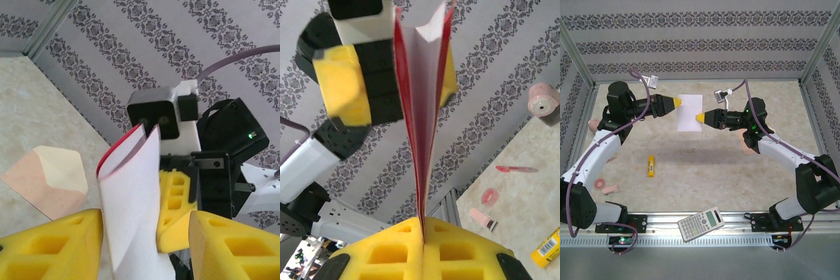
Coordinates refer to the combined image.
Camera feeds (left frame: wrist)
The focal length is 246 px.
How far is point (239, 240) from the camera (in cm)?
7.2
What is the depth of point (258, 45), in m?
0.657
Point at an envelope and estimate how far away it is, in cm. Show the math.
Position in the image: (48, 179)
Endpoints: (25, 154), (82, 201)
Apparent size = √((82 − 25)² + (201 − 154)²) = 74 px
True size ≈ 16.1 cm
Depth = focal length × true size / apparent size = 246 × 16.1 / 74 = 53.5 cm
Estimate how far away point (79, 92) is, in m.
0.837
